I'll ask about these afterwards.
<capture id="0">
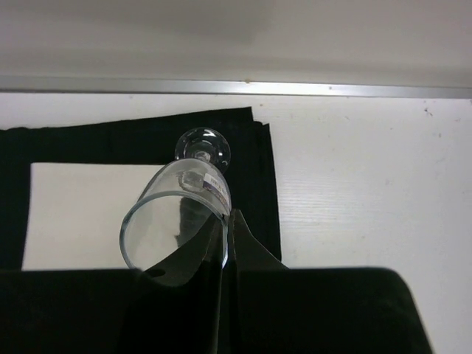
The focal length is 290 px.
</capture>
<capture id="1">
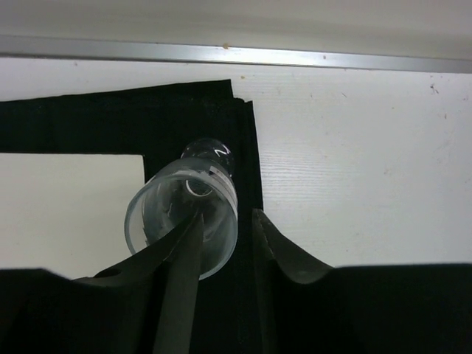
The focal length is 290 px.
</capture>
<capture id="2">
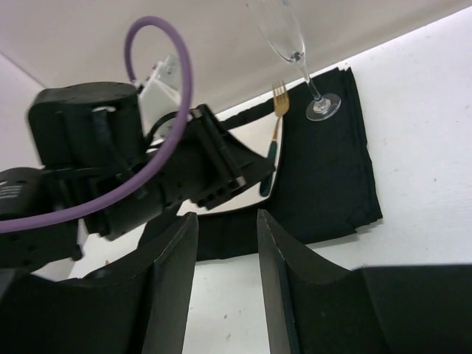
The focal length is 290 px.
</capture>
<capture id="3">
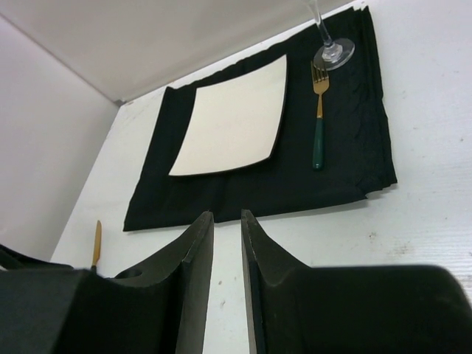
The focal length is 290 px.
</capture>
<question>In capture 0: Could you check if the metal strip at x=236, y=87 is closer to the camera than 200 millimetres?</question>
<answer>No.</answer>
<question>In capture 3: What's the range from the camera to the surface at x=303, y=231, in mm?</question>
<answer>About 353 millimetres.</answer>
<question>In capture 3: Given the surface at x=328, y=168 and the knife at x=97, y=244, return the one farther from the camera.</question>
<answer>The knife at x=97, y=244.</answer>
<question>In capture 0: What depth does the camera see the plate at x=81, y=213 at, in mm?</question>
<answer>About 397 millimetres.</answer>
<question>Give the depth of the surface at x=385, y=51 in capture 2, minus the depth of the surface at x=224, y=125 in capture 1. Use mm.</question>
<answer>169 millimetres.</answer>
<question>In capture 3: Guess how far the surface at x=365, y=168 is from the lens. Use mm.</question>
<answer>About 323 millimetres.</answer>
